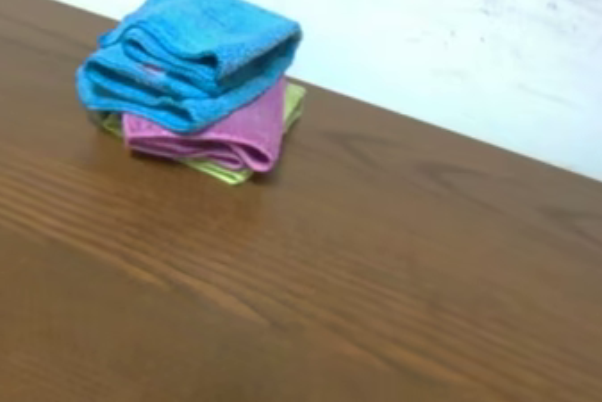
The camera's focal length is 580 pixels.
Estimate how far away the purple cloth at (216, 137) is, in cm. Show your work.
Actual size ≈ 10.0 cm
Edge pixels: (148, 153), (282, 122)
Size in pixels = √((282 - 148)² + (153 - 122)²) = 138 px
Distance from the camera = focal length · actual size / size in pixels = 580 · 10.0 / 138 = 42.0 cm
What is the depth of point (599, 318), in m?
0.401
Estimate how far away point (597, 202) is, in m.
0.535
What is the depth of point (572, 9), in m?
0.523
